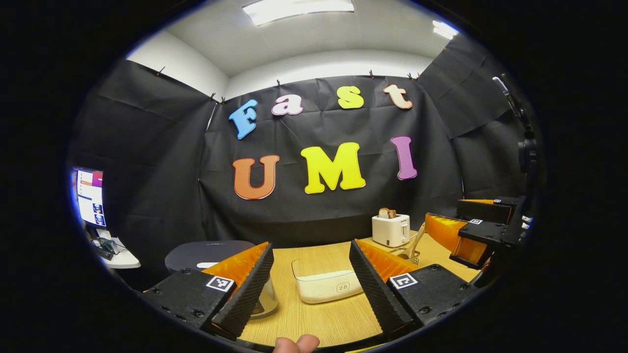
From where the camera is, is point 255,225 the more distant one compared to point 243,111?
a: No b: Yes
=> a
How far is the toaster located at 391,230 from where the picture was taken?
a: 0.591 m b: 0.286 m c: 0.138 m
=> a
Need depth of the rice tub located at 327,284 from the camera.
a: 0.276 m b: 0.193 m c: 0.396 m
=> a
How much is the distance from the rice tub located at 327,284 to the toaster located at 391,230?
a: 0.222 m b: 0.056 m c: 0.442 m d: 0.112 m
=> c
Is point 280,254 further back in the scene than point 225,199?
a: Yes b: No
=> b
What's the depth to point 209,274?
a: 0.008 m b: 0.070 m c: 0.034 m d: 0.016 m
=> b
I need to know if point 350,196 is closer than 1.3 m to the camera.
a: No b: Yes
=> b
